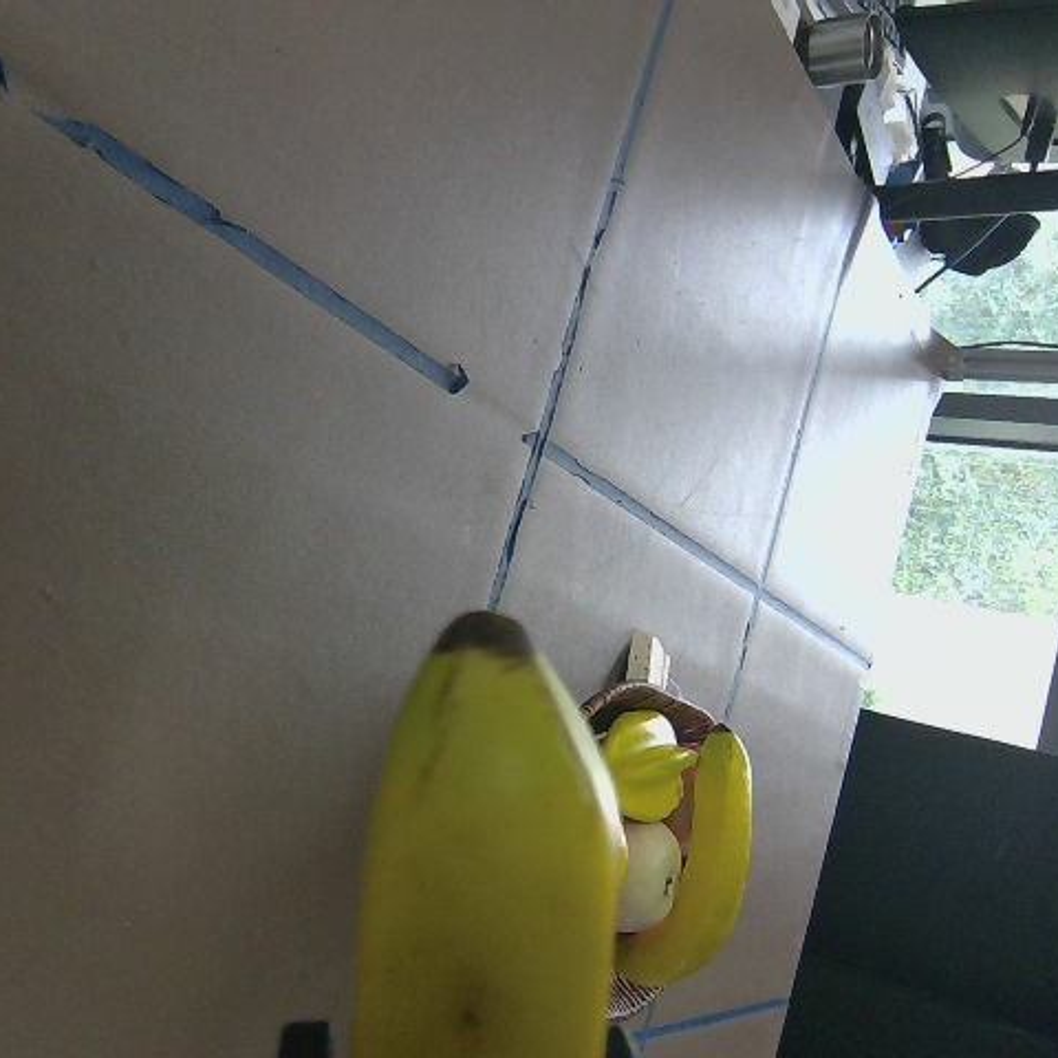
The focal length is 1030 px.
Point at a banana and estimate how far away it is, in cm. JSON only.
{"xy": [668, 953], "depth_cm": 64.5}
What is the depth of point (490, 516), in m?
0.595
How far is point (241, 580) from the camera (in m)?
0.460
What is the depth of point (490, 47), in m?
0.533
